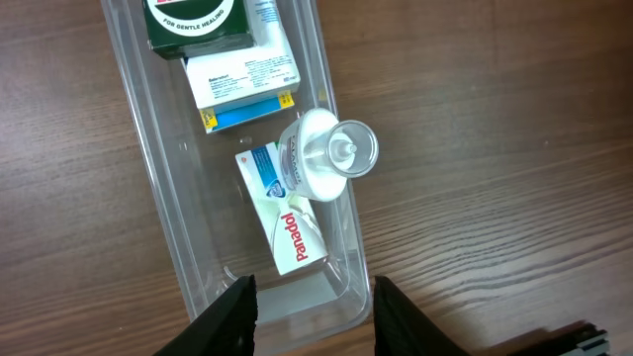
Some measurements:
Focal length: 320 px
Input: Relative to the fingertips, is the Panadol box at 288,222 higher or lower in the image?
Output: Higher
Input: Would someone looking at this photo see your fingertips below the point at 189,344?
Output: No
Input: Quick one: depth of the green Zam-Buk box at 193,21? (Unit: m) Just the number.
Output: 0.205
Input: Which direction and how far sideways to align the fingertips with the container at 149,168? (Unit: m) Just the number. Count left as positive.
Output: 0.108
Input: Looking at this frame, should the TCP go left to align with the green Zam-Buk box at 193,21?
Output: Yes
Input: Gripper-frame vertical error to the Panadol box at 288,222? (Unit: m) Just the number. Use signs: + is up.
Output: -0.095
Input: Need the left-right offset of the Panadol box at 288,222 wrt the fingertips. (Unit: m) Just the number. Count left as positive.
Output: 0.027
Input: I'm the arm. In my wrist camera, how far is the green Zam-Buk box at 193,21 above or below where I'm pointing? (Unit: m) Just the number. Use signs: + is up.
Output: 0.073
